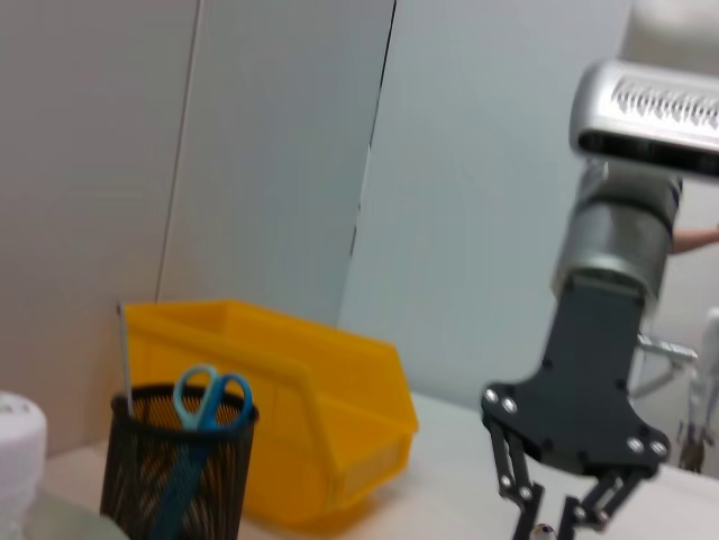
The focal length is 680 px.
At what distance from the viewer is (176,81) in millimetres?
580

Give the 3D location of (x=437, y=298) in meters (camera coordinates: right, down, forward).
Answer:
(0.117, 0.035, 0.930)

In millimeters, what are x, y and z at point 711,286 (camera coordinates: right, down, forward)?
(1238, 47, 2378)

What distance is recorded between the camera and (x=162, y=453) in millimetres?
355

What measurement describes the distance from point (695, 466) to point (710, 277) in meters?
0.64

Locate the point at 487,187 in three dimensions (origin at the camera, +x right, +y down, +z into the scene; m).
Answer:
(0.177, -0.112, 0.899)

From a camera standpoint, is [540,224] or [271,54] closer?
[271,54]

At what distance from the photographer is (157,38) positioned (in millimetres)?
551

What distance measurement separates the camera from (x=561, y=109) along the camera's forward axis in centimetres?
86.1

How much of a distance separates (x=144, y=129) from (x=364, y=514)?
35.3 cm

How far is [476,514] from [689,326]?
2.13 metres

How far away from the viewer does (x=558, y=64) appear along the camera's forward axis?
2.820 feet

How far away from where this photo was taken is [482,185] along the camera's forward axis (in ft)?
2.96

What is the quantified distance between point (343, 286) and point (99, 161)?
19.62 inches

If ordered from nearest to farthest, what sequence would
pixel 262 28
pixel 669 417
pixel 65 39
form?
pixel 65 39
pixel 262 28
pixel 669 417

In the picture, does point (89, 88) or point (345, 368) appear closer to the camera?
point (89, 88)

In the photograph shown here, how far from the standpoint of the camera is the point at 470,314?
914mm

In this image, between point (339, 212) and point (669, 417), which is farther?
point (669, 417)

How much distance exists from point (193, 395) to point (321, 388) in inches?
7.54

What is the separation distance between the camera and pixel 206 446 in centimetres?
35.8

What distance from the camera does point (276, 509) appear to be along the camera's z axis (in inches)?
19.08

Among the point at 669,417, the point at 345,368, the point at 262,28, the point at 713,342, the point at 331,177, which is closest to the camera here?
the point at 345,368

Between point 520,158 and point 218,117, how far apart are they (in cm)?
41.8
